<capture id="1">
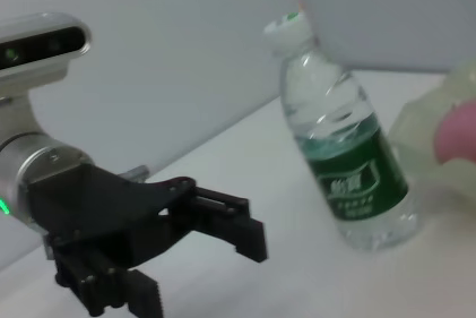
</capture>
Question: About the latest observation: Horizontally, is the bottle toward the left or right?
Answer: Right.

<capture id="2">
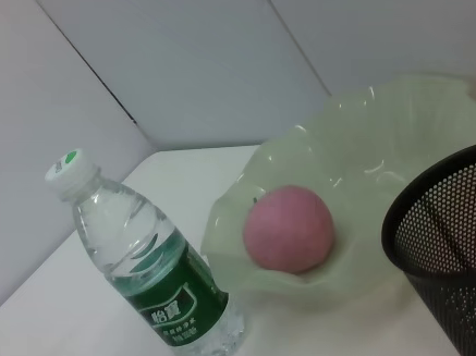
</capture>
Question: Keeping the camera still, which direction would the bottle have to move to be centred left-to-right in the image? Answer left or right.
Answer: Right.

